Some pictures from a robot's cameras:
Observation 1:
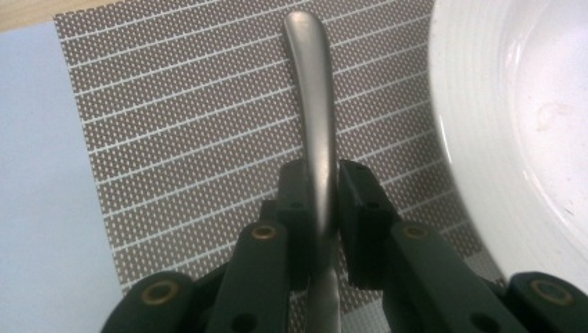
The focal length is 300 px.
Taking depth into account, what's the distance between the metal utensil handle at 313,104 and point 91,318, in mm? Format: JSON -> {"estimate_mm": 106}
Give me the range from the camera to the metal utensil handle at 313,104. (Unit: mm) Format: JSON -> {"estimate_mm": 107}
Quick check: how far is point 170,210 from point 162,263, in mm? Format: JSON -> {"estimate_mm": 19}
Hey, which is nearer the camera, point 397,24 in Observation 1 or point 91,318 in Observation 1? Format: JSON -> {"estimate": "point 91,318 in Observation 1"}
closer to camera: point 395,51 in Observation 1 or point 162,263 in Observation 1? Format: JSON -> {"estimate": "point 162,263 in Observation 1"}
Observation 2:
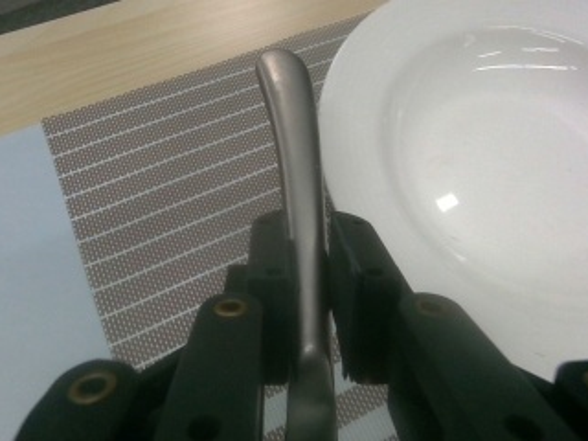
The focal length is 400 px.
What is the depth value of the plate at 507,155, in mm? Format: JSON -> {"estimate_mm": 209}
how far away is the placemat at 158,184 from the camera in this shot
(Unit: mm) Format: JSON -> {"estimate_mm": 193}
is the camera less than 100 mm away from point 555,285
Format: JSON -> {"estimate": false}
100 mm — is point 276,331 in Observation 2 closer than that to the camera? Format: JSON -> {"estimate": true}
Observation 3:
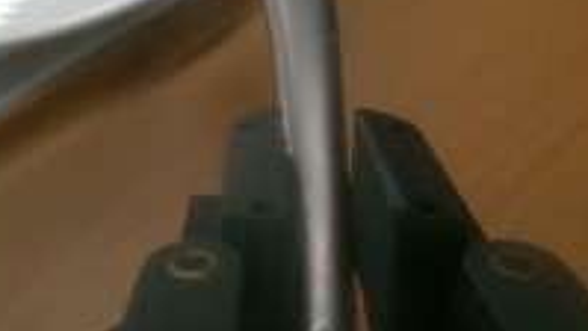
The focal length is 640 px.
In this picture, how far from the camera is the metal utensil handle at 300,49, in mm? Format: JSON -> {"estimate_mm": 102}
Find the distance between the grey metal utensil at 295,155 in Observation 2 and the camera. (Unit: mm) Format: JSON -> {"estimate_mm": 103}
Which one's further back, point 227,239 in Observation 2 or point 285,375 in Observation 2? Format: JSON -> {"estimate": "point 227,239 in Observation 2"}
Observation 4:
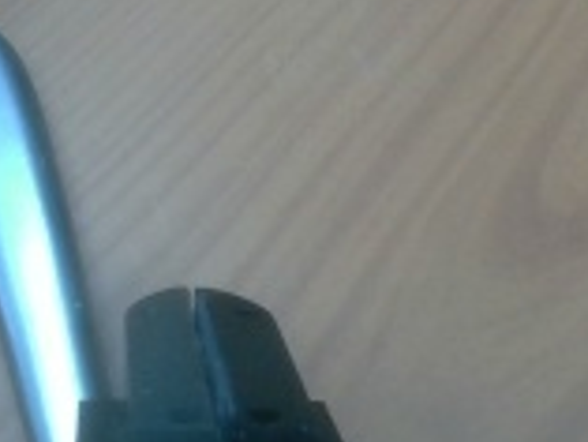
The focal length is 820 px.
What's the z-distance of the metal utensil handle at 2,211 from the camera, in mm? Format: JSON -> {"estimate_mm": 115}
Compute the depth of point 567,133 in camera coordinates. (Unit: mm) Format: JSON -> {"estimate_mm": 149}
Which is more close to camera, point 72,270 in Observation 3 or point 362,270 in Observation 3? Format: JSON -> {"estimate": "point 362,270 in Observation 3"}
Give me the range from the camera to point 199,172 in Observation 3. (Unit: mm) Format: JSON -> {"estimate_mm": 177}
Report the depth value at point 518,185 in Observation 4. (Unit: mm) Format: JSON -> {"estimate_mm": 142}
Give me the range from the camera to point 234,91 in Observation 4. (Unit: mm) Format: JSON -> {"estimate_mm": 136}
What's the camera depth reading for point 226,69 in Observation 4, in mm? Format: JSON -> {"estimate_mm": 138}
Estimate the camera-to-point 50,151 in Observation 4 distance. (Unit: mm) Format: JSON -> {"estimate_mm": 123}
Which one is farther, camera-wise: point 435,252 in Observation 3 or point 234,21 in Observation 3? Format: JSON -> {"estimate": "point 234,21 in Observation 3"}
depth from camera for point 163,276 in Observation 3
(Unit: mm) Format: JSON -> {"estimate_mm": 69}
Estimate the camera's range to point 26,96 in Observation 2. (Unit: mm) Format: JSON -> {"estimate_mm": 228}
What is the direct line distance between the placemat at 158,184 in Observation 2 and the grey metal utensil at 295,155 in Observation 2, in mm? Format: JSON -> {"estimate_mm": 112}
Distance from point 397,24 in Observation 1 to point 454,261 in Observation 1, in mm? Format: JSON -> {"estimate_mm": 112}
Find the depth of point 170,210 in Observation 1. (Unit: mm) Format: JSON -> {"estimate_mm": 110}
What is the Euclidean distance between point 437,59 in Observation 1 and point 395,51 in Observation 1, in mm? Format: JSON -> {"estimate_mm": 43}
